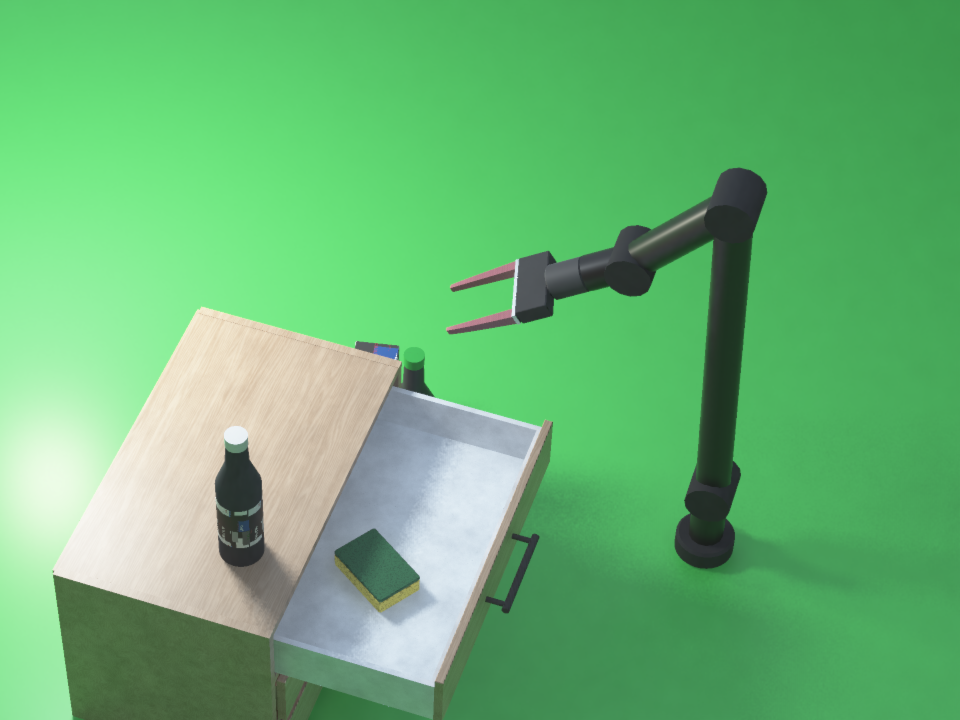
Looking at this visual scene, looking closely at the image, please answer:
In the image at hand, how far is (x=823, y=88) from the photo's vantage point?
4.64 m

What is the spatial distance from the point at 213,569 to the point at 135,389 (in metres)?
0.69

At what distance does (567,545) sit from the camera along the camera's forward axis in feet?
12.99

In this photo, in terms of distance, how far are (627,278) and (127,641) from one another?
0.82 metres

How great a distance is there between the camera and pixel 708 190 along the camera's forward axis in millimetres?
4466

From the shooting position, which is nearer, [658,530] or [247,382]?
[247,382]

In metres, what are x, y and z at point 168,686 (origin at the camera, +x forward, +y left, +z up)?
(3.594, 0.416, -0.436)

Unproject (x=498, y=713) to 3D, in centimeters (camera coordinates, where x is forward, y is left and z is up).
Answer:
(375.7, -2.6, -49.4)

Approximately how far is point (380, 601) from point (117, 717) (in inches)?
16.64

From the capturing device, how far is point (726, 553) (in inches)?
154.55

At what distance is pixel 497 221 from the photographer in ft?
14.44

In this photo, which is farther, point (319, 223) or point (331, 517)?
point (319, 223)

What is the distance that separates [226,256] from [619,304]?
63.7cm

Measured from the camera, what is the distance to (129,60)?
15.191 feet

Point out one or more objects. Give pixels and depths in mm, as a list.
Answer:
- sponge (377,570): 3600 mm

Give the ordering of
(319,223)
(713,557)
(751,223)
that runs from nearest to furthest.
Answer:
(751,223), (713,557), (319,223)

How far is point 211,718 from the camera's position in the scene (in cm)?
361.6

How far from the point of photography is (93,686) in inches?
143.93
